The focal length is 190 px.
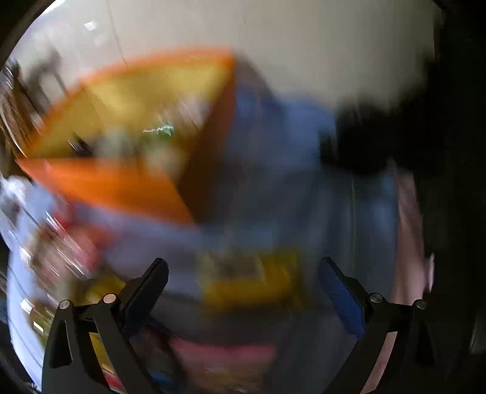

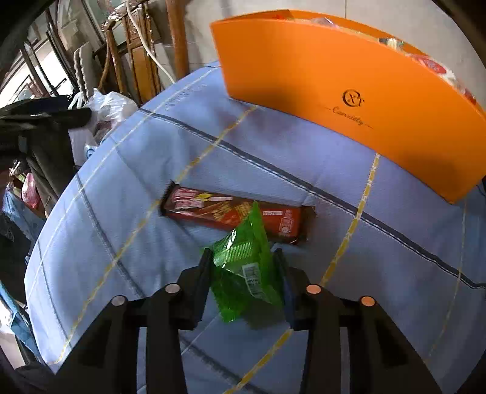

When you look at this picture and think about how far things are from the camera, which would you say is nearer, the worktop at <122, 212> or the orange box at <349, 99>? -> The orange box.
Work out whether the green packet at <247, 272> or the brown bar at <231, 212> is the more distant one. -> The brown bar.
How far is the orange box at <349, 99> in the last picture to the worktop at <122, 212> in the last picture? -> 10.3 in.
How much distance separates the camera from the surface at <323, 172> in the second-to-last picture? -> 9.5 in.
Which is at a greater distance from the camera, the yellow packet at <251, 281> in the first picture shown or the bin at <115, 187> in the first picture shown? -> The yellow packet.
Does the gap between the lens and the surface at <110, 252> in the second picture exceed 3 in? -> Yes.
